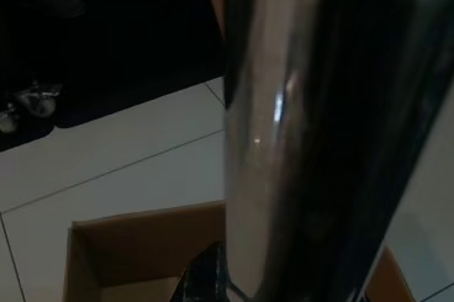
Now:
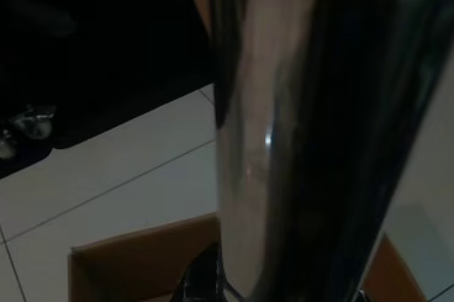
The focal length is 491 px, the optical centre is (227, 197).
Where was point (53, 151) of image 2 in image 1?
[55, 129]
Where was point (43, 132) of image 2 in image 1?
[47, 110]
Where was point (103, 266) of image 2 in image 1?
[100, 244]
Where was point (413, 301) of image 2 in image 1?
[403, 301]
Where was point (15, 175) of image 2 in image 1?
[15, 150]
